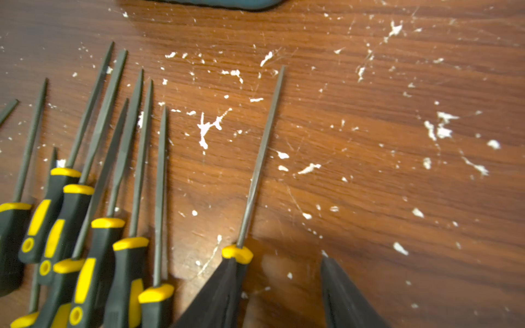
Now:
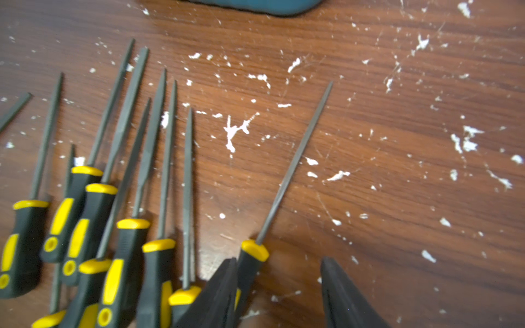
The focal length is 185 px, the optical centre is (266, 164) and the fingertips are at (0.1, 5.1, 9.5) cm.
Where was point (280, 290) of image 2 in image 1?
[250, 287]
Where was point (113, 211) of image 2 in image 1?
[89, 211]
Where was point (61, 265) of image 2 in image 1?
[39, 265]
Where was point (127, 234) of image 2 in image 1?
[101, 233]
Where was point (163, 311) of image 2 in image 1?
[131, 309]
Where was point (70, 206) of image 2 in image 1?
[48, 207]
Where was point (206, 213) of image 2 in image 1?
[179, 210]
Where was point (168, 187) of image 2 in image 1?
[142, 186]
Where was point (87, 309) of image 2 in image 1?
[60, 308]
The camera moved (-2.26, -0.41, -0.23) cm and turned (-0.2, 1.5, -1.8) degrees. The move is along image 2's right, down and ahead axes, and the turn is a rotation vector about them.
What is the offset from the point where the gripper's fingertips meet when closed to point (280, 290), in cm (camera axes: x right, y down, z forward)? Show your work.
Same point in image 1: (250, 287)
Lens distortion: small
Corrected for the turn = (250, 287) rotated by (0.2, -1.5, 1.8) degrees = (241, 286)
Parallax in x = 241 - 280 = -39 px
Pixels from centre = 241 - 266 = -25 px
Depth = (focal length * move right - pixels from centre * move ahead) / parallax = (185 * (-2.26) - (-25) * (-0.23)) / (-39) = (-418.1 - 5.75) / (-39) = -423.85 / (-39) = 10.9 cm
Right of the camera ~ 0.8 cm
Down from the camera ~ 7.0 cm
From the fingertips = (right, down, depth) - fingertips = (0.8, 7.0, 10.9) - (0.1, 5.1, 9.5) = (0.7, 1.9, 1.4) cm
Is that point where the fingertips would close? no
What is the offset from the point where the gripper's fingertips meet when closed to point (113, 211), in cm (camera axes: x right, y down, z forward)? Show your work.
Same point in image 1: (89, 211)
Lens distortion: small
Corrected for the turn = (89, 211) rotated by (0.2, -1.5, 1.8) degrees = (78, 206)
Parallax in x = 78 - 113 = -35 px
Pixels from centre = 78 - 266 = -188 px
Depth = (focal length * move right - pixels from centre * move ahead) / parallax = (185 * (-2.26) - (-188) * (-0.23)) / (-35) = (-418.1 - 43.24) / (-35) = -461.34 / (-35) = 13.2 cm
Right of the camera ~ -11.0 cm
Down from the camera ~ 3.2 cm
From the fingertips = (right, down, depth) - fingertips = (-11.0, 3.2, 13.2) - (0.1, 5.1, 9.5) = (-11.1, -1.9, 3.7) cm
Is that point where the fingertips would close? no
